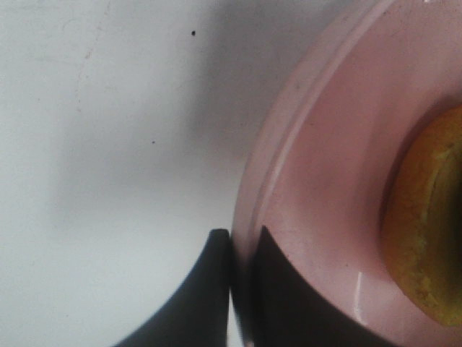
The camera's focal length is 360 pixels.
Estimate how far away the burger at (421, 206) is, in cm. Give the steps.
Actual span ≈ 6.7 cm
Edges: (421, 132), (421, 309)
Span in the image = 309 - 132 = 177 px
Depth = focal length · actual span / span in the image = 360 · 6.7 / 177 = 13.6 cm
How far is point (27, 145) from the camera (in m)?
0.136
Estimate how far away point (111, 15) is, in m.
0.129
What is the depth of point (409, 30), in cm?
12.4
